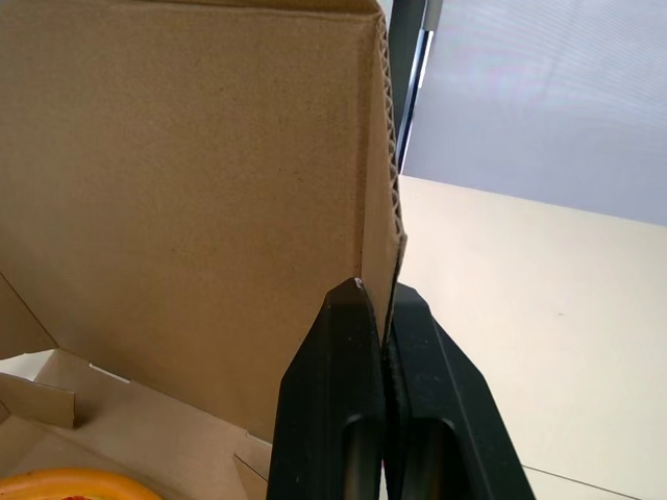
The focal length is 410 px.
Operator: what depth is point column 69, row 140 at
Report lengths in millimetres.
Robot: Approximately 133 mm
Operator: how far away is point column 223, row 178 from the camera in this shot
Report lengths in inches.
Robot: Approximately 4.6 in
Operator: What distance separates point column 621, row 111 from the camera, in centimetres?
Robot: Approximately 57.6 cm
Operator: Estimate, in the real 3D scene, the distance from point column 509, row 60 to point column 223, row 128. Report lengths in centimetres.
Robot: Approximately 61.4 cm
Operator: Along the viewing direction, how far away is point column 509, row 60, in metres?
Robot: Approximately 0.593 m
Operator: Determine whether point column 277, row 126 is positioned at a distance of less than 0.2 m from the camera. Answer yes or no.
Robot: Yes
